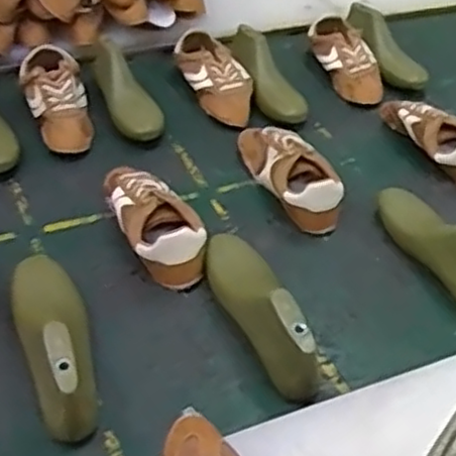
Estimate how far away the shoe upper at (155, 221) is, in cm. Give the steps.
Edge pixels: (118, 167), (199, 281)
Actual size ≈ 19.4 cm
Size in pixels = sqrt((199 - 118)^2 + (281 - 167)^2) = 140 px
Focal length ≈ 700 px
Depth = focal length * actual size / size in pixels = 700 * 19.4 / 140 = 97.0 cm
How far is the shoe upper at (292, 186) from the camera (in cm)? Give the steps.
Edge pixels: (244, 129), (334, 229)
Actual size ≈ 21.0 cm
Size in pixels = sqrt((334 - 244)^2 + (229 - 129)^2) = 135 px
Depth = focal length * actual size / size in pixels = 700 * 21.0 / 135 = 108.9 cm
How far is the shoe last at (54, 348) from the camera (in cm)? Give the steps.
Edge pixels: (31, 255), (84, 439)
Actual size ≈ 21.8 cm
Size in pixels = sqrt((84 - 31)^2 + (439 - 255)^2) = 191 px
Depth = focal length * actual size / size in pixels = 700 * 21.8 / 191 = 79.9 cm
